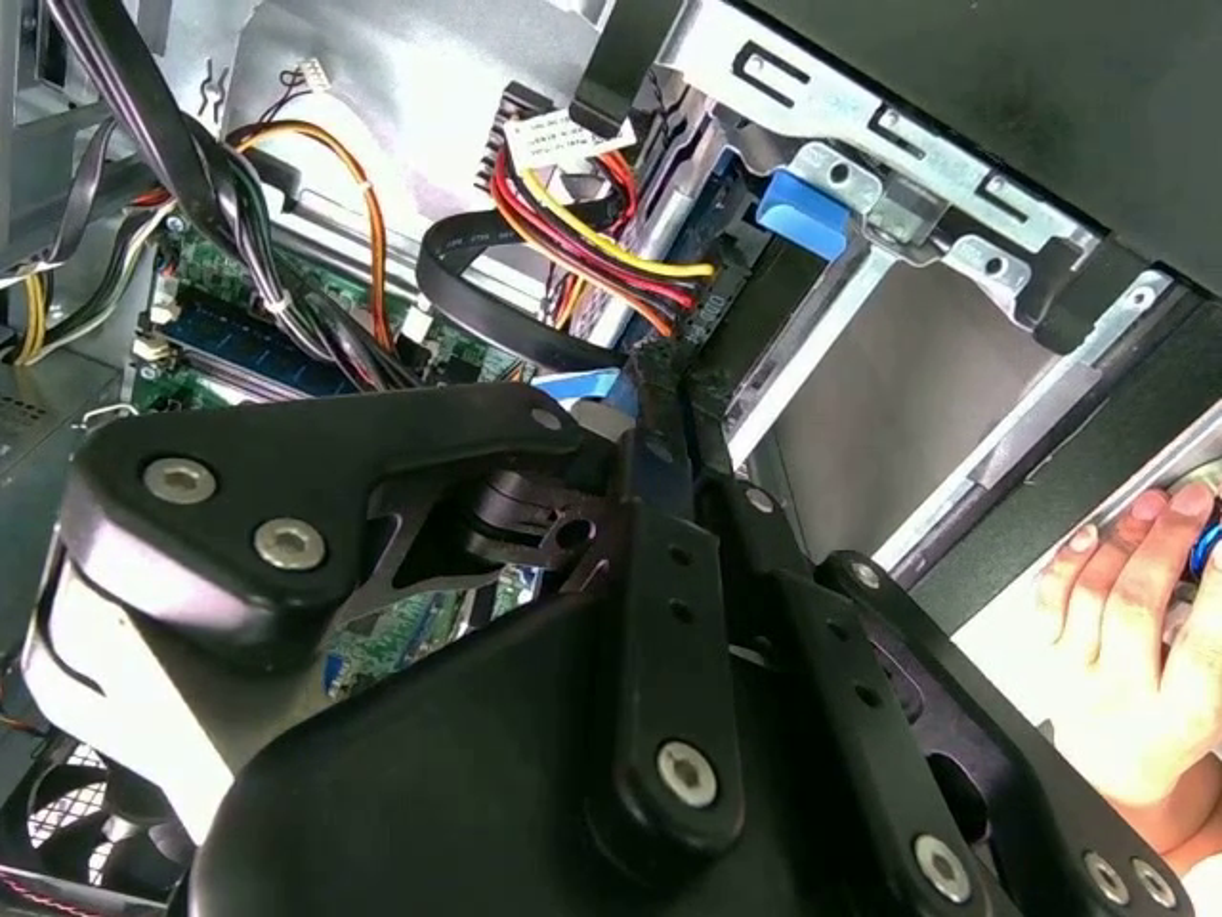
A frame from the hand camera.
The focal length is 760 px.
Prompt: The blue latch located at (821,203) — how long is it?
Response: 18 mm

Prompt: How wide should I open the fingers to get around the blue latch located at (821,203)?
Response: 10 mm

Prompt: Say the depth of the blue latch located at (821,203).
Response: 137 mm

